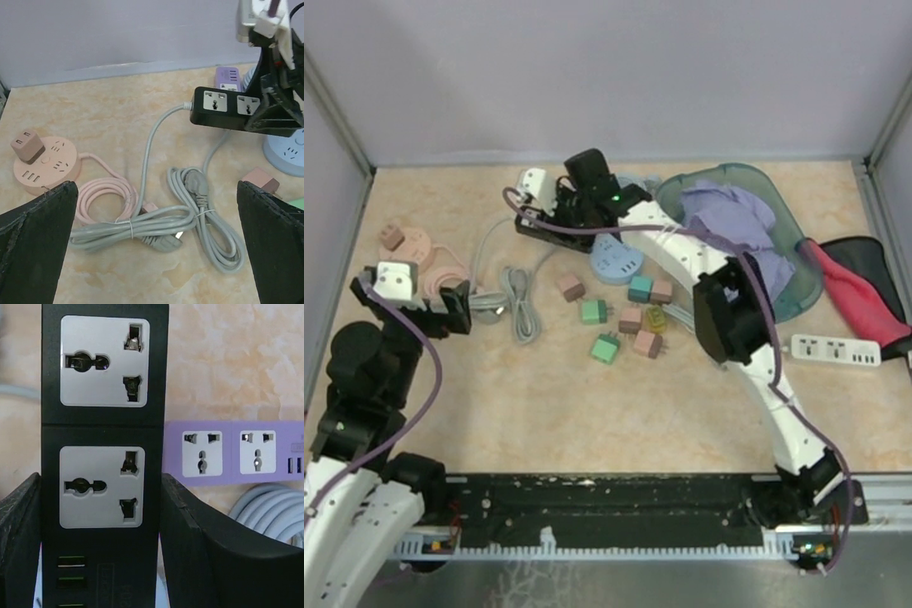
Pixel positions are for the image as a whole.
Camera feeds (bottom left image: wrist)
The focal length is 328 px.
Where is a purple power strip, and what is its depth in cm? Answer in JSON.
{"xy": [247, 453], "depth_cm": 25.3}
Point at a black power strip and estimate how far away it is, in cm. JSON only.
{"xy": [103, 399], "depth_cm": 12.4}
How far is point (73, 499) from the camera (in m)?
0.128
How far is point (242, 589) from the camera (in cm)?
5.3
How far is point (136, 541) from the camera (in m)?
0.132
